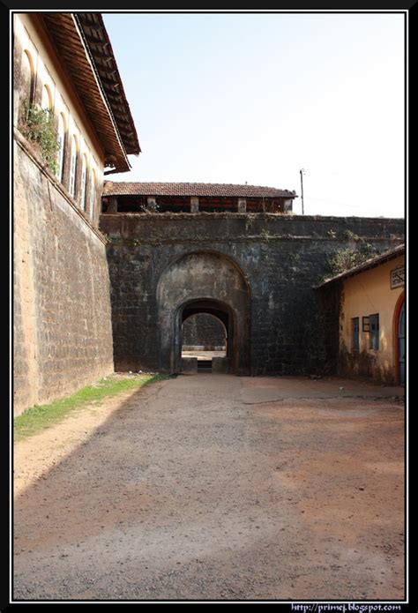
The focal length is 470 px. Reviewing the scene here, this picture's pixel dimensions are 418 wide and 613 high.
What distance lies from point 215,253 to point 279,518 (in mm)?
14400

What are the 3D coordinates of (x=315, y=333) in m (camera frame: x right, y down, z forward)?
(3.84, 0.99, 17.12)

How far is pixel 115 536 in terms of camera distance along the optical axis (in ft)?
10.5

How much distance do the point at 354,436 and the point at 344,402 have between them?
3.37 metres

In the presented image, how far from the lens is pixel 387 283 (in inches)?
505

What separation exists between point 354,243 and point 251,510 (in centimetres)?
1513

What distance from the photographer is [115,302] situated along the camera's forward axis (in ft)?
56.2

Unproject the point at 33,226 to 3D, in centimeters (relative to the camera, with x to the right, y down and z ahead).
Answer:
(-343, -157, 930)

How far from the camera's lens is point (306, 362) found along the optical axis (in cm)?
1694

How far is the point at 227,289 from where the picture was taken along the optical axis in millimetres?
17641

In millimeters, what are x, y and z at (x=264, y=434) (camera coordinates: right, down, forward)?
(756, 1754, 6504)

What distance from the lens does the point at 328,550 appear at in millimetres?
2957

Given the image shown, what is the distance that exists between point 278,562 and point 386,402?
748 cm

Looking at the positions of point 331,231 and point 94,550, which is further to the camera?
point 331,231

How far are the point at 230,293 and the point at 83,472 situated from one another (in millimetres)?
13180

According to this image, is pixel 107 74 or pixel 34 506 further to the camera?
pixel 107 74

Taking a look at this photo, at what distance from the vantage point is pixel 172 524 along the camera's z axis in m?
3.41

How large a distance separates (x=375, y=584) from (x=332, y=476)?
2021 millimetres

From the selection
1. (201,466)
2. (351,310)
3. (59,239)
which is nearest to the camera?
(201,466)

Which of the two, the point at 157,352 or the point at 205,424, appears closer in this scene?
the point at 205,424

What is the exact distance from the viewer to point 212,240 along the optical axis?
1725cm

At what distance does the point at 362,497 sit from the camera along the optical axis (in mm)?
3975

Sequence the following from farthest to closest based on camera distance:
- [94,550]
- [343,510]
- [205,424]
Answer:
[205,424], [343,510], [94,550]
